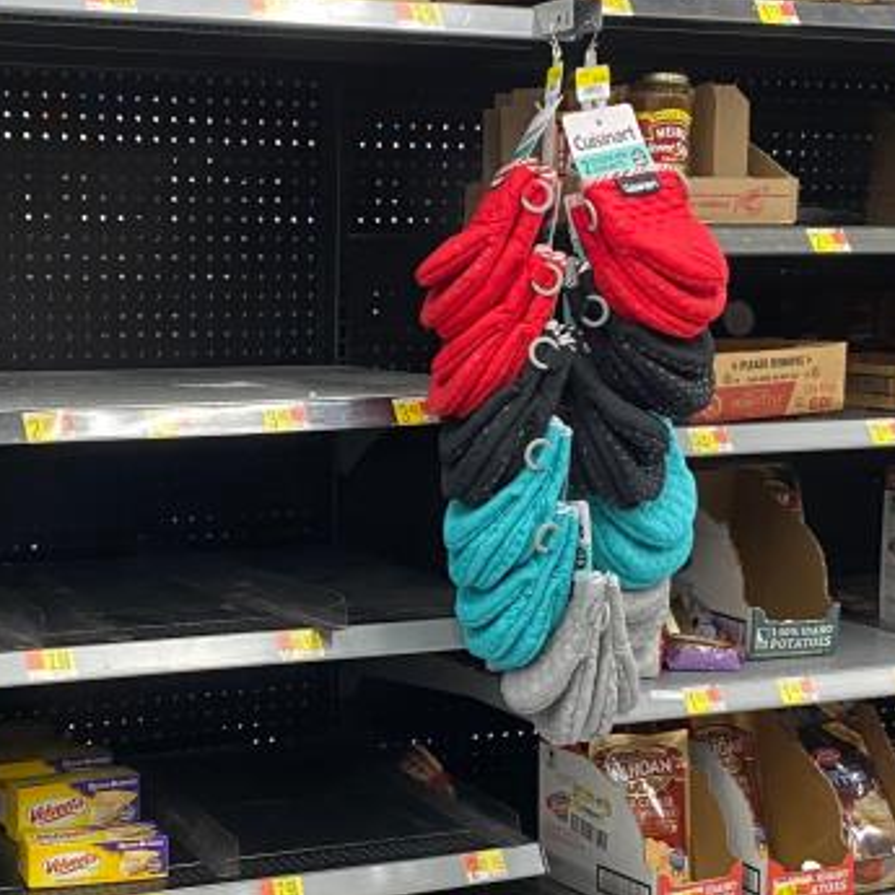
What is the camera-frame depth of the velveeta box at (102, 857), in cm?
244.9
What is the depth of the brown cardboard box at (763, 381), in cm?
270.3
